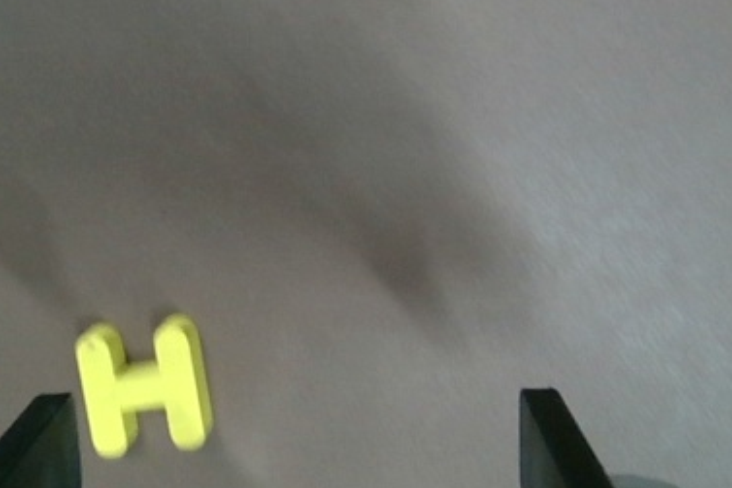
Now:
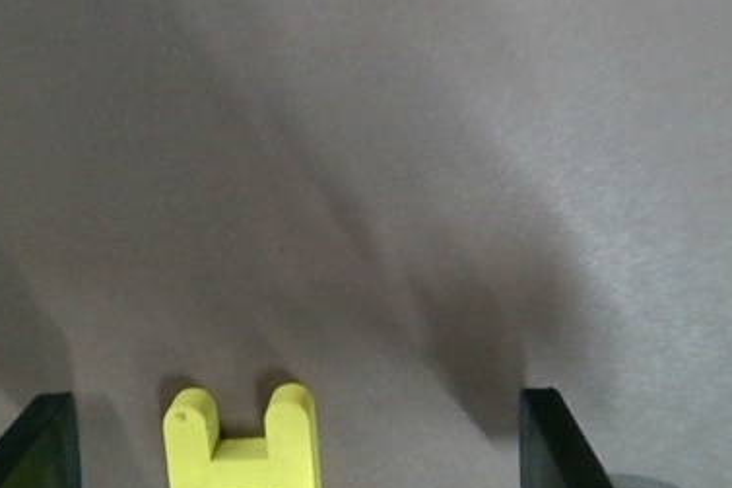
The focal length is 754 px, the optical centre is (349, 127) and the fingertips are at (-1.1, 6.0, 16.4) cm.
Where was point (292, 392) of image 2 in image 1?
[176, 324]
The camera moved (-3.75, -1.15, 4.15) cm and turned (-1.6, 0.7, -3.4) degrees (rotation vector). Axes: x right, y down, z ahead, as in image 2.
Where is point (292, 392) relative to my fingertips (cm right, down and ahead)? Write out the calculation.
In image 1: (176, 324)
Lens distortion: small
Corrected for the turn = (176, 324) rotated by (1.6, -0.7, 3.4) degrees = (157, 291)
Shift in x = 157 - 292 = -135 px
Pixels from centre = 157 - 349 = -192 px
Depth = (focal length × move right - pixels from centre × move ahead) / shift = (754 × (-3.75) - (-192) × 4.15) / (-135) = (-2827.5 - (-796.8)) / (-135) = -2030.7 / (-135) = 15.0 cm
Right of the camera = (x - centre x) × depth / focal length = (292 - 349) × 15.0 / 754 = -1.1 cm
Down from the camera = (y - centre y) × depth / focal length = (392 - 127) × 15.0 / 754 = 5.3 cm
From the fingertips = (right, down, depth) - fingertips = (-1.1, 5.3, 15.0) - (-1.1, 6.0, 16.4) = (0.0, -0.7, -1.4) cm
Would closing now pinch that exact spot? yes
